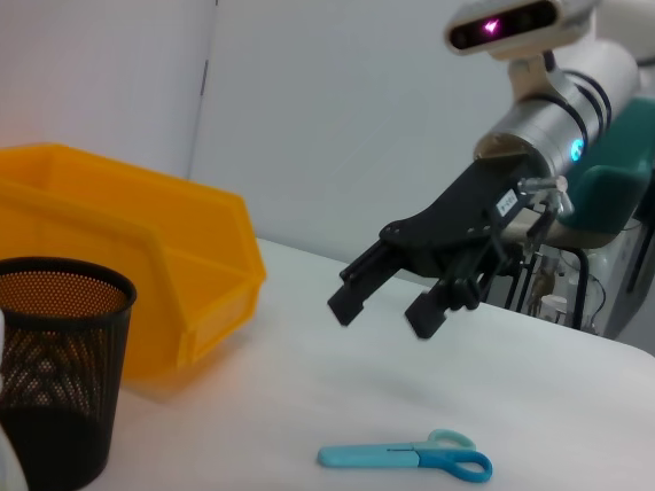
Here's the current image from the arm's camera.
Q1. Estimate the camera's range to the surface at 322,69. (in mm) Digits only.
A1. 846

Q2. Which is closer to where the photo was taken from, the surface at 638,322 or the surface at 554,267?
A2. surface at 638,322

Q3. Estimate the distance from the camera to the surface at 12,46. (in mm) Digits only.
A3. 536

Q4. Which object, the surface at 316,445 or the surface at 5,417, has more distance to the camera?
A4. surface at 316,445

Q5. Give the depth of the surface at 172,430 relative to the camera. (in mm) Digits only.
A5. 447

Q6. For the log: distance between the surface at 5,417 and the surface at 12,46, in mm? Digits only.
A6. 315

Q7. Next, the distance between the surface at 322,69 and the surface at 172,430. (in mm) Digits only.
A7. 528

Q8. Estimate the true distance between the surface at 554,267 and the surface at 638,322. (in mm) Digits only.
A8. 385

